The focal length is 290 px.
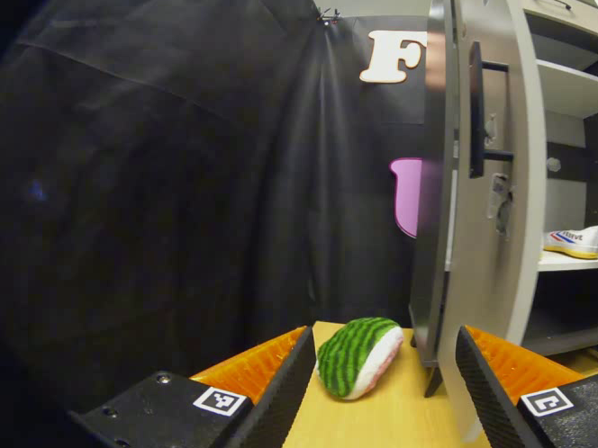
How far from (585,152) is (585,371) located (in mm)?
669

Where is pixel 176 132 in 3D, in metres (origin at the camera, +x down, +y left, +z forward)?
(-0.162, 0.215, 0.433)

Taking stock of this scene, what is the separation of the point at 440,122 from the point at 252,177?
0.47 meters

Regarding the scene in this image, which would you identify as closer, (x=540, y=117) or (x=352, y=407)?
(x=540, y=117)

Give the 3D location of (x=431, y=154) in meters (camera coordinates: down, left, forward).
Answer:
(-0.156, -0.255, 0.503)

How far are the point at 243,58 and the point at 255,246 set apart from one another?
0.56 m

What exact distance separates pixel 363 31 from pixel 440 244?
101.8 cm

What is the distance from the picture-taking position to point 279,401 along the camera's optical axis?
3.52 inches

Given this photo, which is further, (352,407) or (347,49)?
(347,49)

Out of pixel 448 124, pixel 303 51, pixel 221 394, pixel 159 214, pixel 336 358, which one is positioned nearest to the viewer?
pixel 221 394

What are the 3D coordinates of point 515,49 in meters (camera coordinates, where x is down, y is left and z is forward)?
(-0.161, -0.160, 0.139)

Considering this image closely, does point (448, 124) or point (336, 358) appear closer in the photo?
point (448, 124)

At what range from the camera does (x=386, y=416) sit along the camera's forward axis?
1.409ft

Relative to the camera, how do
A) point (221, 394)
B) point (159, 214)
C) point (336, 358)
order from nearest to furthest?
1. point (221, 394)
2. point (159, 214)
3. point (336, 358)

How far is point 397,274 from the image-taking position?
3.170ft

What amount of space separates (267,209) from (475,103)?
728 millimetres

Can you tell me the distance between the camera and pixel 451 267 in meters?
0.40

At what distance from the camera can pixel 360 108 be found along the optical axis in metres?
0.92

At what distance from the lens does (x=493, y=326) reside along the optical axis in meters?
0.19

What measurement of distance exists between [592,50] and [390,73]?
27.42 inches

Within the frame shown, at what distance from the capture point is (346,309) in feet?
3.42

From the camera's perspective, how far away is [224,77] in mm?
506

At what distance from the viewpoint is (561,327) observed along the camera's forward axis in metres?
0.36
